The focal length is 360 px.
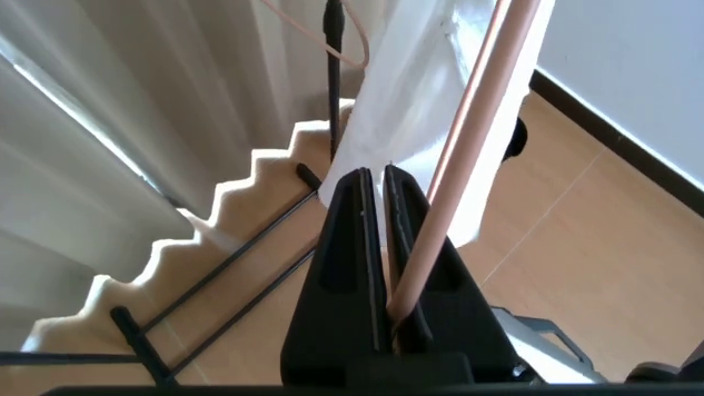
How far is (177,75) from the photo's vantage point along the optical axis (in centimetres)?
72.5

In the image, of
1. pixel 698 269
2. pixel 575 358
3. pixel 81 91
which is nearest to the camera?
pixel 81 91

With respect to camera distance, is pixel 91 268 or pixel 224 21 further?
pixel 91 268

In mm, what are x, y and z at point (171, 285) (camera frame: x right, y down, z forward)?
(-576, 279, 1141)

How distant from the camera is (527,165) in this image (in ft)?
4.529

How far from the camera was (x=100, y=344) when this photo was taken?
3.465ft

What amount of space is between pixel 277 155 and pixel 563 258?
1033 millimetres

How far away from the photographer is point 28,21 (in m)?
0.495

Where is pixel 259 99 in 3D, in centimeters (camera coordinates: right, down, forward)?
(-24.4, -26.0, 94.9)

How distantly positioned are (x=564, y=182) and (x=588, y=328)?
52.1cm

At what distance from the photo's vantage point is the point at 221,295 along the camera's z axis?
1135 millimetres

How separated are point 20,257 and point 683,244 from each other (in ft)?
6.371

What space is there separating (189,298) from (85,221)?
1.339 ft

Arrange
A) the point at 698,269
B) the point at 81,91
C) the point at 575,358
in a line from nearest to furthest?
the point at 81,91
the point at 575,358
the point at 698,269

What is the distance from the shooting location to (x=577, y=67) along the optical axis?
4.407ft

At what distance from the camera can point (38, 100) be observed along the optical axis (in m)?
0.575

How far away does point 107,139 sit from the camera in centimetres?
72.0

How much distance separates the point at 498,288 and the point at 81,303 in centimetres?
128.7

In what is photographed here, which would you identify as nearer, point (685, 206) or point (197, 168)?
point (197, 168)

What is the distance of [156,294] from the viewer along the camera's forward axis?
3.701 feet

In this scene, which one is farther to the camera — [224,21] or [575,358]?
[575,358]

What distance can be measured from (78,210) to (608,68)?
1656 millimetres

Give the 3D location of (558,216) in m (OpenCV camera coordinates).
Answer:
(0.741, 0.066, 1.292)
